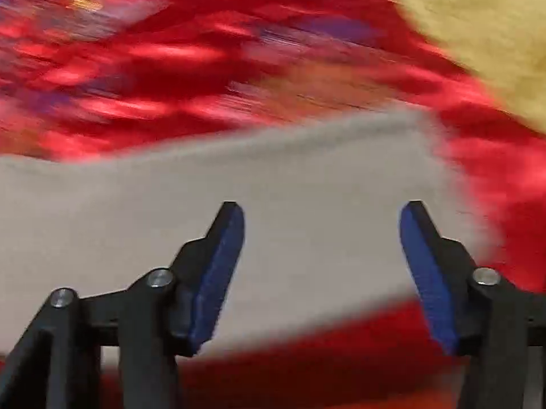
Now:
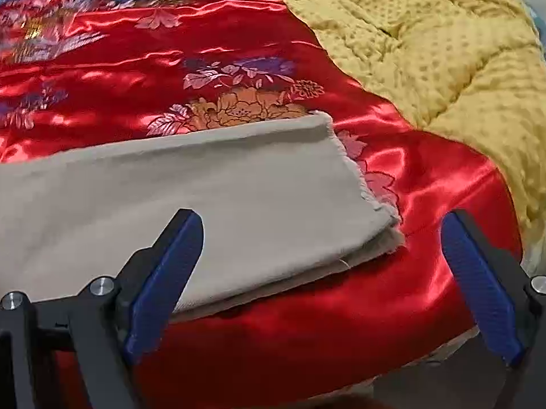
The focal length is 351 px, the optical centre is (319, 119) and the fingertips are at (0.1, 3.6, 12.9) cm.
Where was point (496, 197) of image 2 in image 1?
out of view
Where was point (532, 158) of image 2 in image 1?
out of view
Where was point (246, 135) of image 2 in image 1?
[331, 134]
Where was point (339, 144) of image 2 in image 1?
[426, 141]
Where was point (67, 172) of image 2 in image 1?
[133, 172]
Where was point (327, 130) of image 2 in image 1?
[413, 126]
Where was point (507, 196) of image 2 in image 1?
out of view
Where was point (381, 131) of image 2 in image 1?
[467, 116]
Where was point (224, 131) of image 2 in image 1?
[307, 127]
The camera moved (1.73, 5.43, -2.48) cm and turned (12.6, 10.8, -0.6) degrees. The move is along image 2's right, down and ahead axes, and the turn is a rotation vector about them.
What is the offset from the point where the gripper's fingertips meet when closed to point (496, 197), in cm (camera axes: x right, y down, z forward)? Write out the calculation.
In image 1: out of view, so can't triangulate
Depth by eye ≈ 24.5 cm
Right of the camera ≈ 13.9 cm
Down from the camera ≈ 6.2 cm
Offset = (right, down, depth) − fingertips = (13.9, 6.2, 24.5) − (0.1, 3.6, 12.9) = (13.8, 2.6, 11.6) cm
Between the fingers? no
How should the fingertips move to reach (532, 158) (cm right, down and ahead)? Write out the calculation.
In image 1: out of view, so can't triangulate
Depth by eye ≈ 26.9 cm
Right of the camera ≈ 18.9 cm
Down from the camera ≈ 3.5 cm
Offset = (right, down, depth) − fingertips = (18.9, 3.5, 26.9) − (0.1, 3.6, 12.9) = (18.8, -0.1, 14.0) cm
Between the fingers? no
